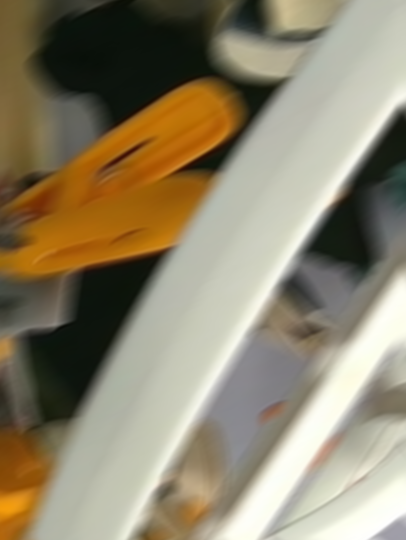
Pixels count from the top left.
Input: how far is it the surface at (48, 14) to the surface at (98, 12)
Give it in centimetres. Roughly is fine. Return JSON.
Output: {"answer_cm": 8}
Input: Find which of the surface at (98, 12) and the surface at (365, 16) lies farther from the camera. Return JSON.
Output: {"answer": "surface at (98, 12)"}
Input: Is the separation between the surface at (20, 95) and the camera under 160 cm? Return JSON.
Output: {"answer": true}
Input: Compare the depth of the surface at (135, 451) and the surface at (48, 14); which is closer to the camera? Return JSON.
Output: {"answer": "surface at (135, 451)"}
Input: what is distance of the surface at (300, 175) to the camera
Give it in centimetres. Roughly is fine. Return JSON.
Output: {"answer_cm": 12}
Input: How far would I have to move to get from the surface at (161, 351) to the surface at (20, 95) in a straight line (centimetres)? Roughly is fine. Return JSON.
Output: {"answer_cm": 58}
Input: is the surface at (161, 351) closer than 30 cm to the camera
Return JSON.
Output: {"answer": true}
